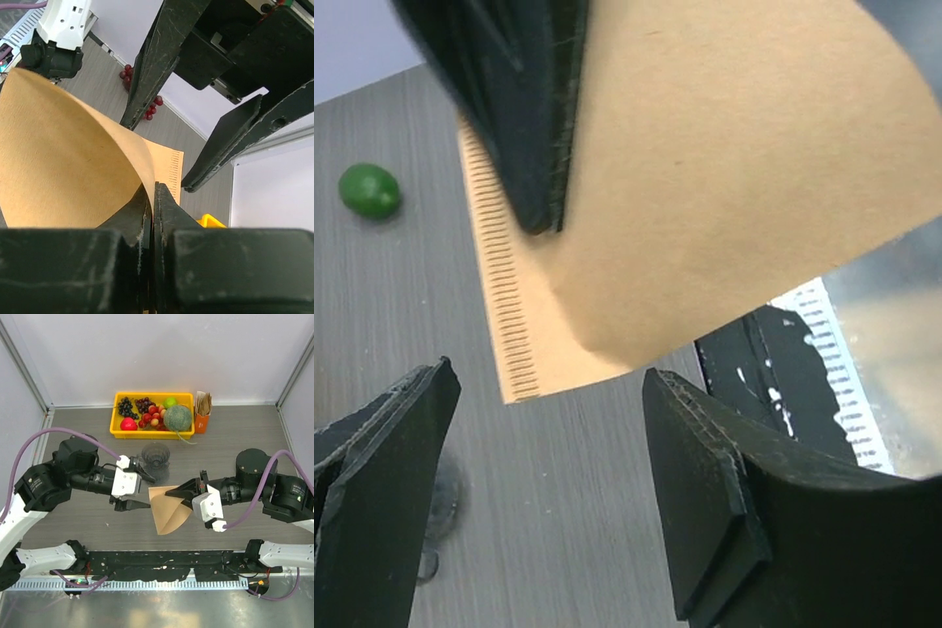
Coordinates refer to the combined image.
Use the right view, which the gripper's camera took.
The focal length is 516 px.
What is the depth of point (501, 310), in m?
0.133
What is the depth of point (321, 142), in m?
0.750
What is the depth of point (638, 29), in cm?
10.8
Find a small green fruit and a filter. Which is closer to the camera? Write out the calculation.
Small green fruit: at (370, 191), depth ≈ 62.2 cm
Filter: at (714, 170), depth ≈ 11.0 cm
Depths: 11.0 < 62.2
Closer to the camera: filter
